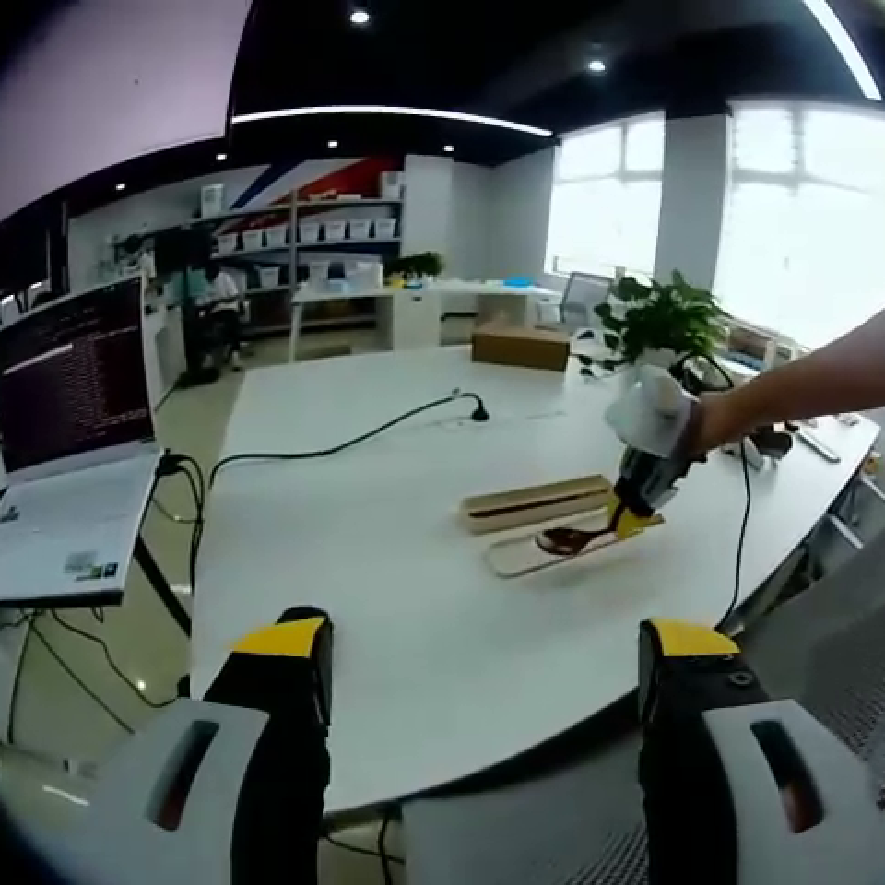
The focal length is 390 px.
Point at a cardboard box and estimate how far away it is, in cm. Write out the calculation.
Position in the image: (504, 345)
Endpoints: (472, 341), (569, 352)
Span in pixels = √((569 − 472)² + (352 − 341)²) = 98 px
Real span ≈ 30.4 cm
Depth = focal length × real span ÷ span in pixels = 390 × 30.4 ÷ 98 = 121.0 cm
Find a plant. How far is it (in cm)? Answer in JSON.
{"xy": [675, 314], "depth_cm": 105.5}
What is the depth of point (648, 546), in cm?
50.2
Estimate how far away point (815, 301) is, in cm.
182.7
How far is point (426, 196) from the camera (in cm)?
503.8
